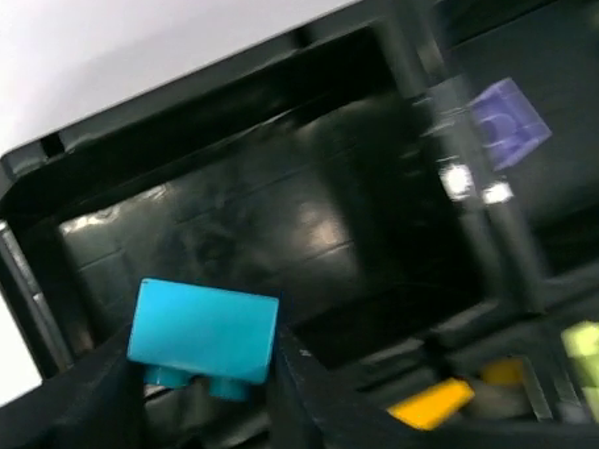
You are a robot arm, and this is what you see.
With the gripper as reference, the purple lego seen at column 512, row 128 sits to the right.
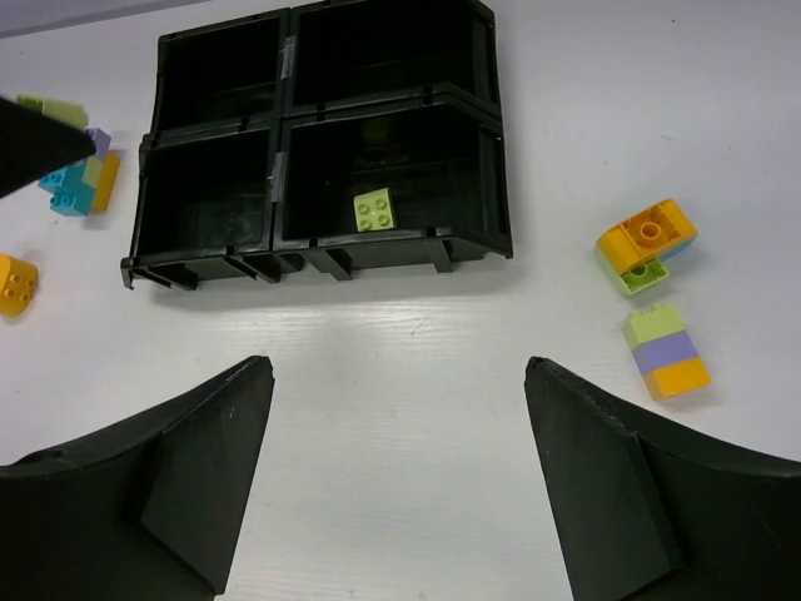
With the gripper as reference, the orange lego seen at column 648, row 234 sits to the right.
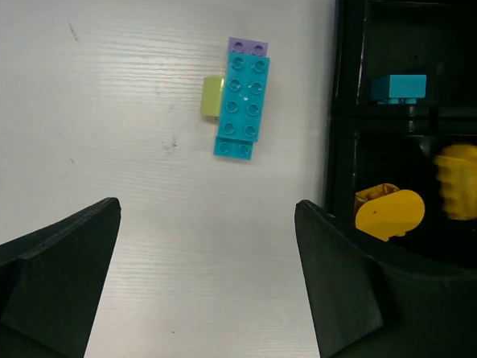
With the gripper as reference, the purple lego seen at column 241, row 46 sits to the right.
